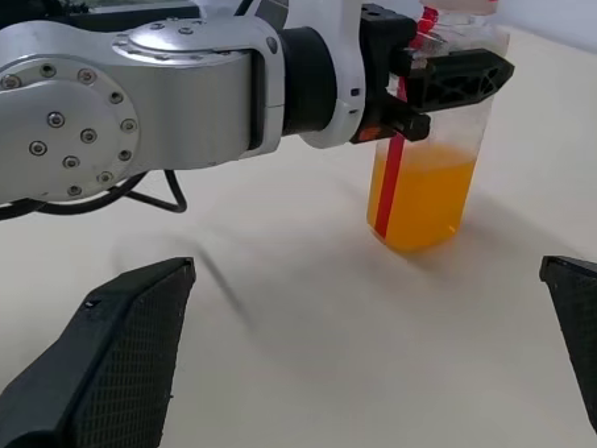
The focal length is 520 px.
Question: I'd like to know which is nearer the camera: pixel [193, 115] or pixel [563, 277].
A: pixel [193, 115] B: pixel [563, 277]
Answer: B

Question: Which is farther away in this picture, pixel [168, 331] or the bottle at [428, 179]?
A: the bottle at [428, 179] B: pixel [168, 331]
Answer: A

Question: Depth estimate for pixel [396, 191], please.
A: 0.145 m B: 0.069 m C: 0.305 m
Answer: C

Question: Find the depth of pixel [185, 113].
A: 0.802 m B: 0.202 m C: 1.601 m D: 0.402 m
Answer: B

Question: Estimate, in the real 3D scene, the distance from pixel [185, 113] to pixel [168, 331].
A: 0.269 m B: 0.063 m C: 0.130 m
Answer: C

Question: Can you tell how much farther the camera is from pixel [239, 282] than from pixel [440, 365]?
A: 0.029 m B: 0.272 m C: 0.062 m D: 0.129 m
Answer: C

